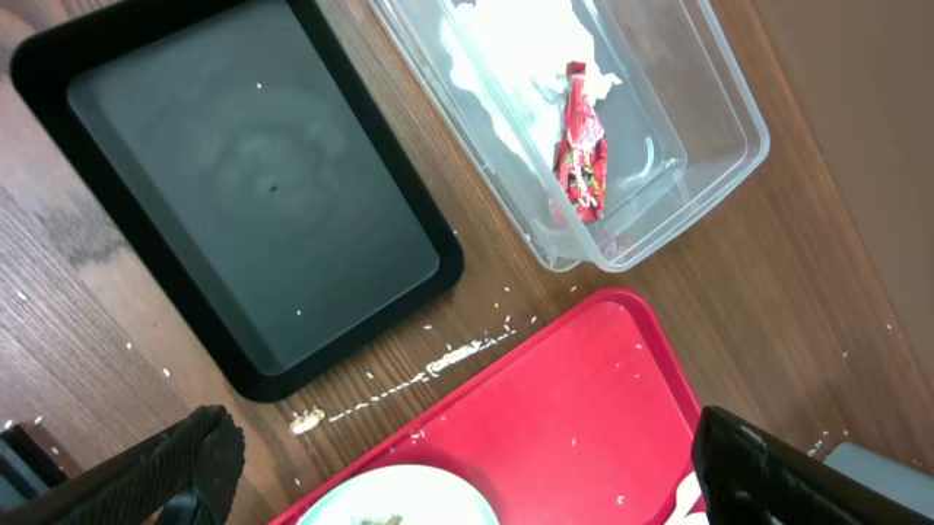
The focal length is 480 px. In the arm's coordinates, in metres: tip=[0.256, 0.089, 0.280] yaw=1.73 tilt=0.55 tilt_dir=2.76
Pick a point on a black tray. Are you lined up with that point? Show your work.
Black tray: at (251, 177)
Going straight down, the gripper lands at: (354, 307)
Gap right in the picture ≈ -0.076 m
Gap up in the picture ≈ 0.098 m
Picture right, in the arm's axes = (cos(yaw), sin(yaw)) = (cos(1.73), sin(1.73)) = (-0.159, 0.987)
Picture up, in the arm's axes = (-sin(yaw), cos(yaw)) = (-0.987, -0.159)
Move = gap right × picture right + gap up × picture up = -0.076 × (-0.159, 0.987) + 0.098 × (-0.987, -0.159) = (-0.085, -0.091) m
Target = tip + move = (0.256, 0.089) + (-0.085, -0.091) = (0.171, -0.002) m
Length of the move = √((-0.085)² + (-0.091)²) = 0.125 m
Lined up (within 0.02 m)? 0.125 ≥ 0.02, so no
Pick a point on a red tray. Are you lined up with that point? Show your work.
Red tray: at (562, 430)
Going straight down, the gripper lands at: (354, 307)
Gap right in the picture ≈ 0.186 m
Gap up in the picture ≈ -0.116 m
Picture right, in the arm's axes = (cos(yaw), sin(yaw)) = (cos(1.73), sin(1.73)) = (-0.159, 0.987)
Picture up, in the arm's axes = (-sin(yaw), cos(yaw)) = (-0.987, -0.159)
Move = gap right × picture right + gap up × picture up = 0.186 × (-0.159, 0.987) + (-0.116) × (-0.987, -0.159) = (0.085, 0.202) m
Target = tip + move = (0.256, 0.089) + (0.085, 0.202) = (0.341, 0.291) m
Length of the move = √(0.085² + 0.202²) = 0.219 m
Lined up (within 0.02 m)? 0.219 ≥ 0.02, so no
